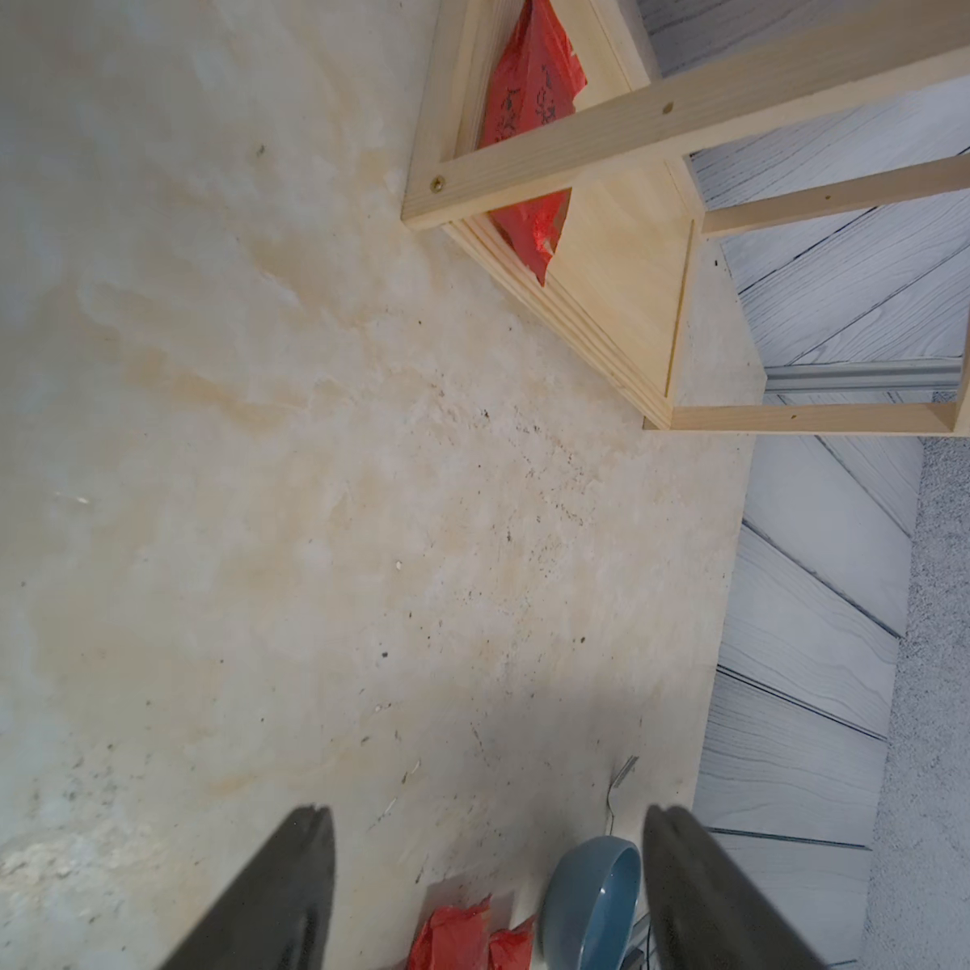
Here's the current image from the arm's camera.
Need the left-right offset of the angled red packet at (539, 75) wrt the fingertips.
1: 1 inch left
2: 1 inch right
=> 2
How far must the end effector move forward until its tips are level with the angled red packet at (539, 75)?
1: 9 inches
2: 38 inches
3: 18 inches
4: 4 inches
=> 1
The blue bowl at (593, 887), relative to the gripper: left side or right side?
1: left
2: right
=> 2
